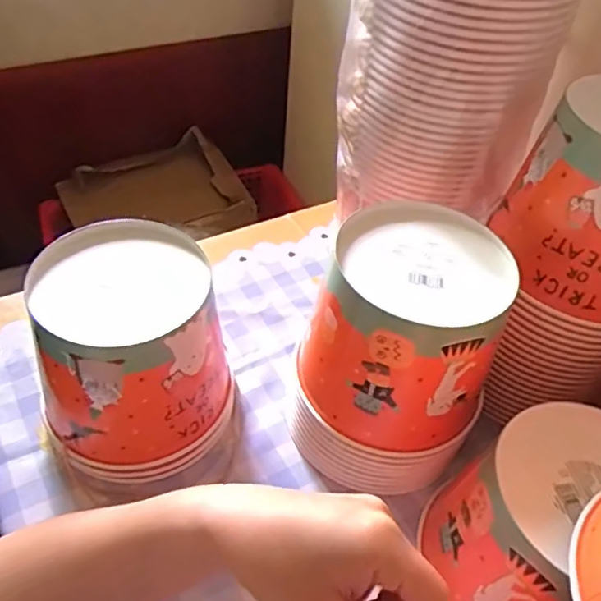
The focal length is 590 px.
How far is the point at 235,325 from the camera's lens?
0.614m

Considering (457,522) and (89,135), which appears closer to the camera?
(457,522)

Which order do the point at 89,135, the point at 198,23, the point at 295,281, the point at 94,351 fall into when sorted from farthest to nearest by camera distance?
1. the point at 198,23
2. the point at 89,135
3. the point at 295,281
4. the point at 94,351

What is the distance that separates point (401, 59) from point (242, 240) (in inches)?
12.22

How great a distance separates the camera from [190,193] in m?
1.087

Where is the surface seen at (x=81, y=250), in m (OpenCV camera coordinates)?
(-0.171, -0.039, 0.463)

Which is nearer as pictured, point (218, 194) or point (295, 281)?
point (295, 281)

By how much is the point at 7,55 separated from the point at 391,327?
1.100 m

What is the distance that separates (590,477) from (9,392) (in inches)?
18.85

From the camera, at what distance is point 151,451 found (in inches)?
18.48

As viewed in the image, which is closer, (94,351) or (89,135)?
(94,351)

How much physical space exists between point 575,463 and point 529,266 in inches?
5.92

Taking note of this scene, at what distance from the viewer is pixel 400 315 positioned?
0.382 meters

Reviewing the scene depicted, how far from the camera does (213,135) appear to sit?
3.792 ft

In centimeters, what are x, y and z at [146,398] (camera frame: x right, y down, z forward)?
(-11.2, 7.1, 42.8)

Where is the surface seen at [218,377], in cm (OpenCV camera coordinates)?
(-6.8, 6.4, 48.8)

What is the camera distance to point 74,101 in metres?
0.944

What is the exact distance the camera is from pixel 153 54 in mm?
979

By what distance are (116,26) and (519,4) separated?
89.3 centimetres

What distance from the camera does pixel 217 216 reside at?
3.363ft

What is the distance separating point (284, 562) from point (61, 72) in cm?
86.3

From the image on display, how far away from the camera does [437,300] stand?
1.328ft

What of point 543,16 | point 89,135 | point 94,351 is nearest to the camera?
point 94,351
